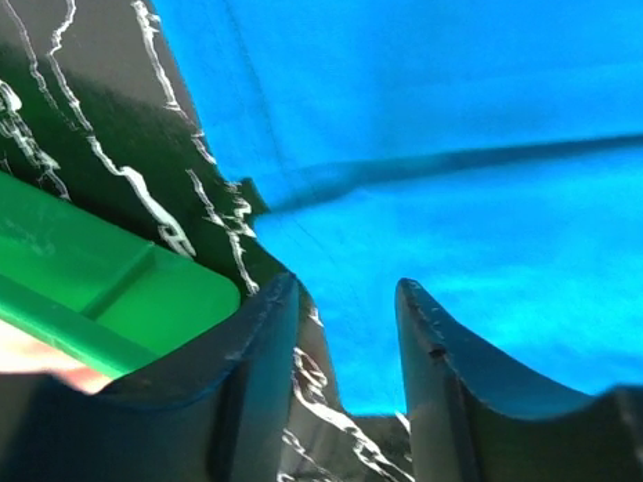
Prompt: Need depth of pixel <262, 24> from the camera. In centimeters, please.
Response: The camera is 13.8 centimeters from pixel <262, 24>.

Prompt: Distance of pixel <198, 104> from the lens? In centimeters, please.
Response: 15.7 centimeters from the camera.

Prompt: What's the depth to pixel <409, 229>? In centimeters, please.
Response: 16.3 centimeters, roughly.

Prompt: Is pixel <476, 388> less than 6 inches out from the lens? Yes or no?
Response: yes

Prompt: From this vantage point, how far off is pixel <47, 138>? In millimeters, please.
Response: Estimated at 224 millimeters.

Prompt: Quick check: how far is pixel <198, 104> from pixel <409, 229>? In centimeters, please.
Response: roughly 7.3 centimeters

